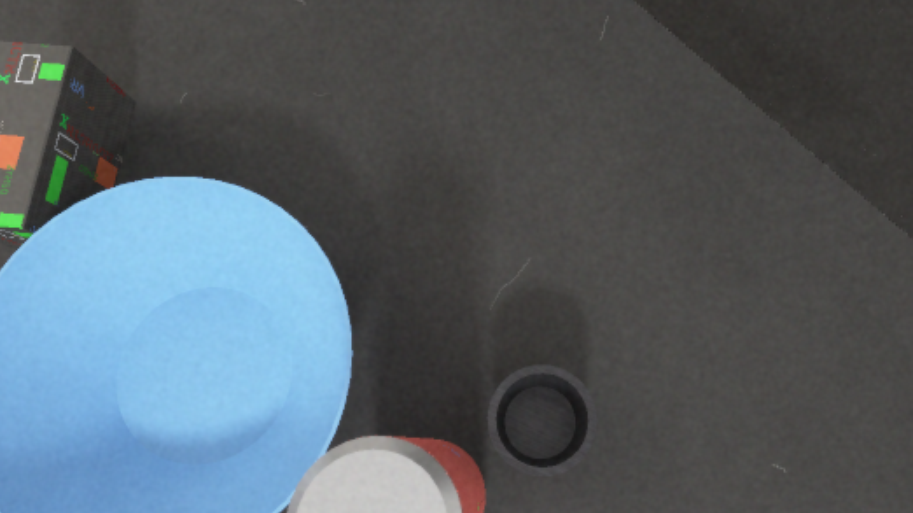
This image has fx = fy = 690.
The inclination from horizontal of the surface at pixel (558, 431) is 0 deg.
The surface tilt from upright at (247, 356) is 90 deg.
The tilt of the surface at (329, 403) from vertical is 35 deg.
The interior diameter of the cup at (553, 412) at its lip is 4.0 cm.
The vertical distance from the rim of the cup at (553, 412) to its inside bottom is 3.6 cm.
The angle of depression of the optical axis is 74 deg.
